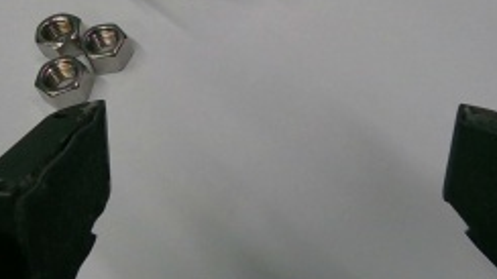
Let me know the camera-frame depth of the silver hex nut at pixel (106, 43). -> 0.216 m.
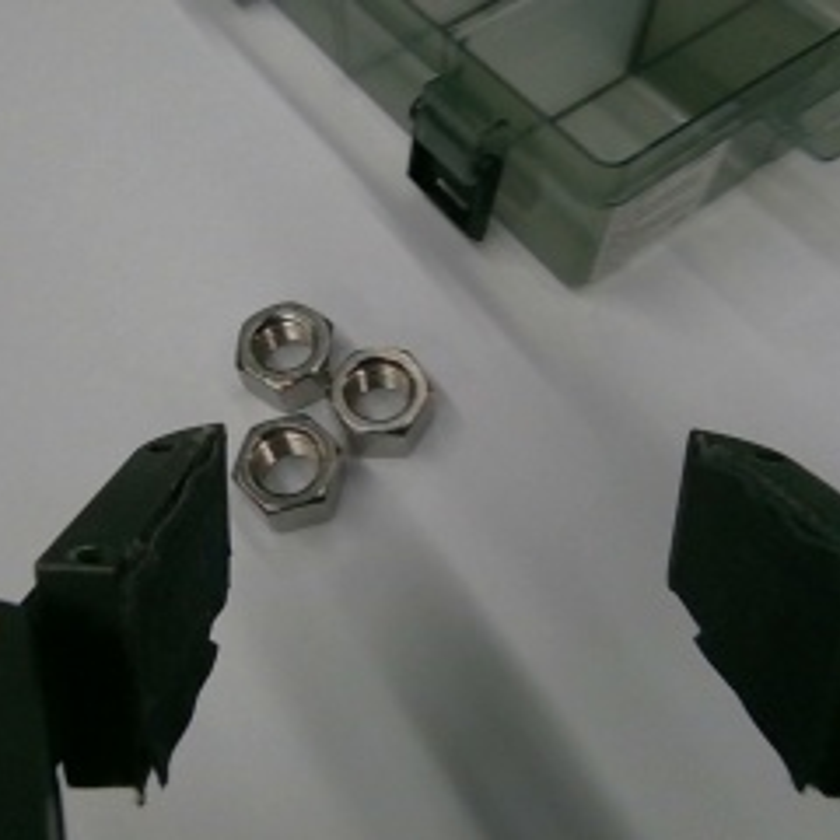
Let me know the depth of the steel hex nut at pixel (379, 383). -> 0.173 m.
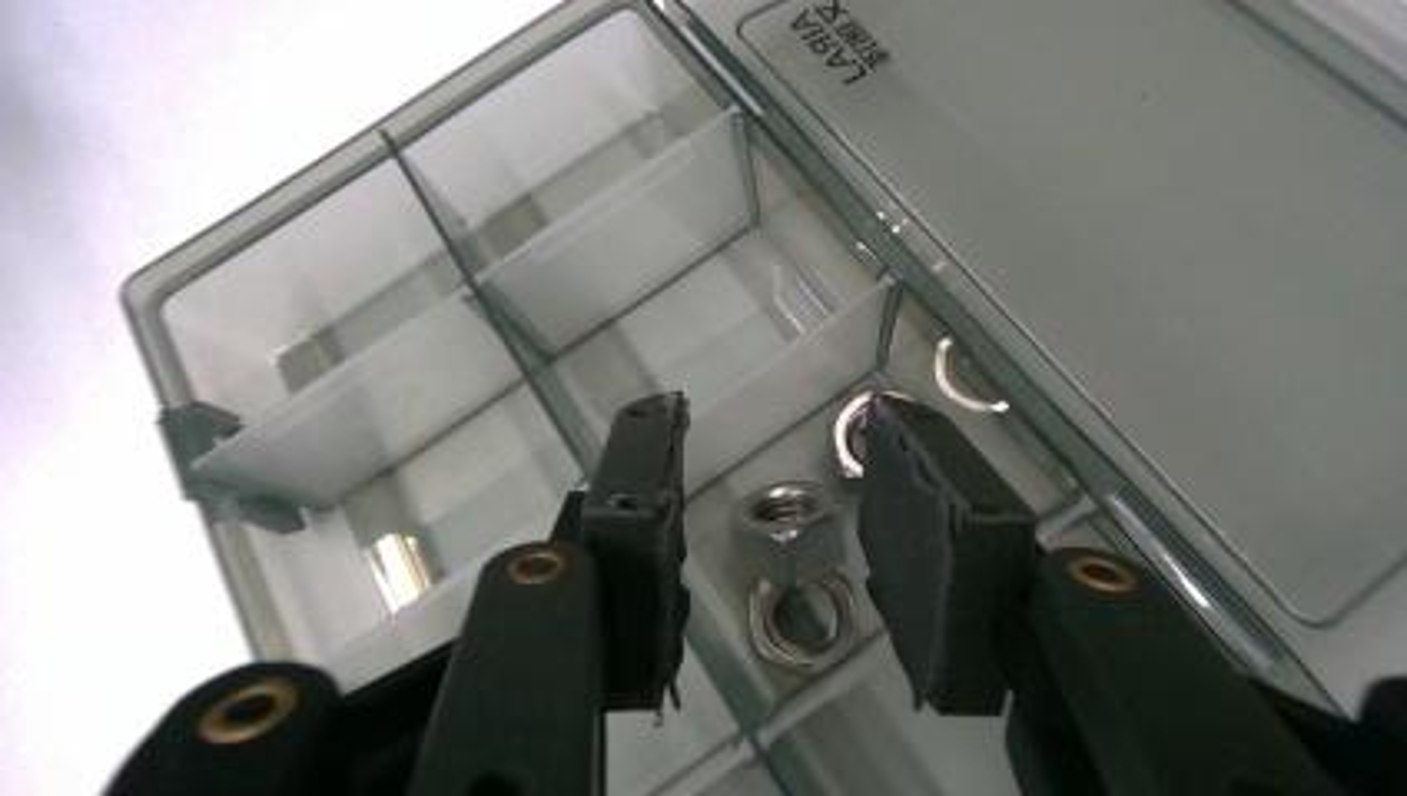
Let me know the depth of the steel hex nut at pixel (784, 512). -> 0.136 m.
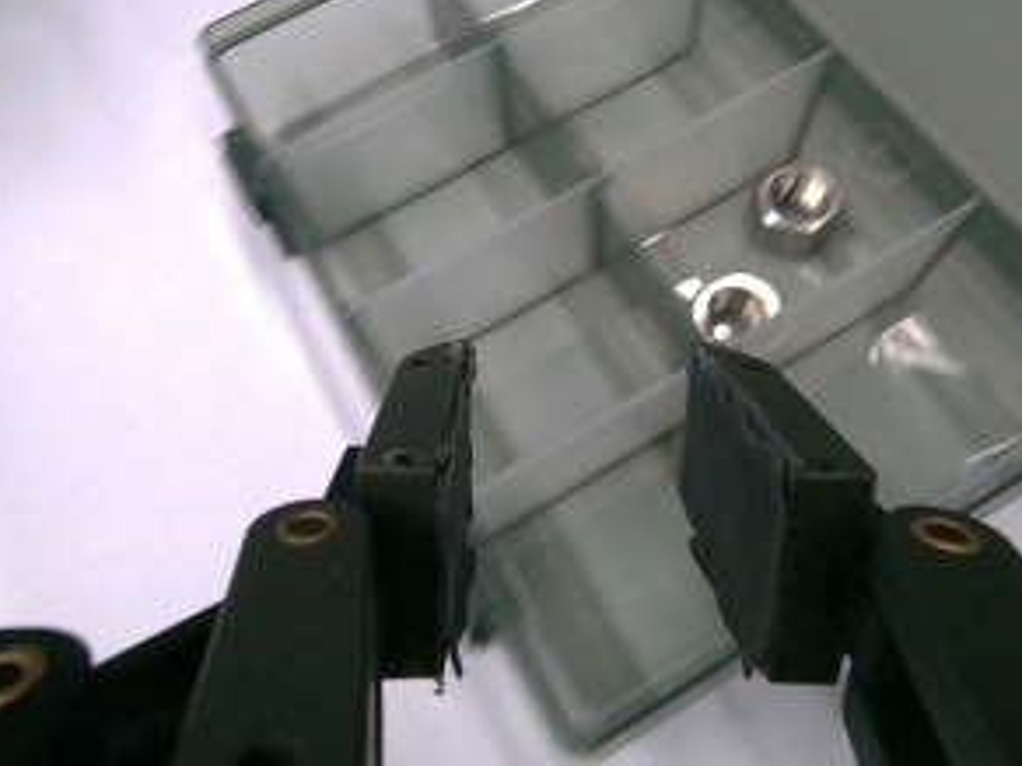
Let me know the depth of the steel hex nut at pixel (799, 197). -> 0.203 m.
